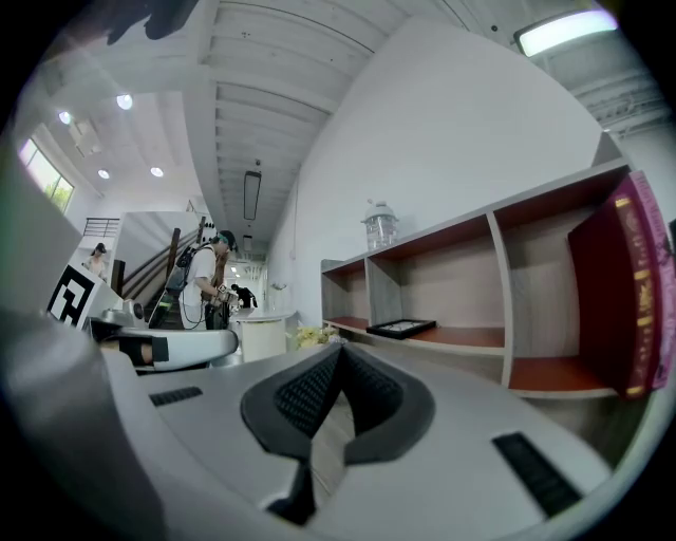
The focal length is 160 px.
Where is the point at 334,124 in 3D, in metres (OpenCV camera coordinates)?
(-0.071, -1.214, 1.090)

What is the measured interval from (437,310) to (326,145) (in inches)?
57.44

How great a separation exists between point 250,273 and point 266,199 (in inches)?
91.69

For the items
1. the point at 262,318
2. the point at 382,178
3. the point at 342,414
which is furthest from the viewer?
the point at 262,318

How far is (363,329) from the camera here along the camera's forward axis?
440 millimetres

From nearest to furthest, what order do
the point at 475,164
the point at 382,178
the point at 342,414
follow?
the point at 475,164
the point at 342,414
the point at 382,178

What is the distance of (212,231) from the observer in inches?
194.31

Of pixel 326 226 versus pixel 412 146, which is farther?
pixel 326 226

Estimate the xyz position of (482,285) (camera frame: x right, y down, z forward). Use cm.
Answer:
(31.0, 4.2, 28.7)

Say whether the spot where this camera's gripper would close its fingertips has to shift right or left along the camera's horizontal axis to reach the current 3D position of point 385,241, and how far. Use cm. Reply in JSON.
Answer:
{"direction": "right", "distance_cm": 12.6}

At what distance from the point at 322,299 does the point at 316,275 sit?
456mm

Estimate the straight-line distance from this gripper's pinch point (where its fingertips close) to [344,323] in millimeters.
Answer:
461

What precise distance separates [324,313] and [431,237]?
0.52 metres

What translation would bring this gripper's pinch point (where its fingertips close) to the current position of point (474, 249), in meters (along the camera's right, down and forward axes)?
(0.312, -0.092, 0.200)

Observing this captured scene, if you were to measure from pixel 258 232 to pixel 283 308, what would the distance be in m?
2.91

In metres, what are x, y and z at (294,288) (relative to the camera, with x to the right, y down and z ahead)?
(-0.501, 0.229, 1.602)

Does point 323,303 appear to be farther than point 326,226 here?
No

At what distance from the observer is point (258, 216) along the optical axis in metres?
3.06

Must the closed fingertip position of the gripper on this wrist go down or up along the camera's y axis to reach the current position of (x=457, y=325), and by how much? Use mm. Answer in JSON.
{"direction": "down", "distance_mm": 91}

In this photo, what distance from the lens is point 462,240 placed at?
31.6 centimetres

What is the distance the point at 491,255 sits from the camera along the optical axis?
27.2 centimetres

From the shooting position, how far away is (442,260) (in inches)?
14.90

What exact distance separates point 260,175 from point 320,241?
133.0 cm

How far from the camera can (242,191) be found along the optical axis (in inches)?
90.18

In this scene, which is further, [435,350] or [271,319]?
[271,319]

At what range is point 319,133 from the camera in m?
1.41

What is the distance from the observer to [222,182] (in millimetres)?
1976
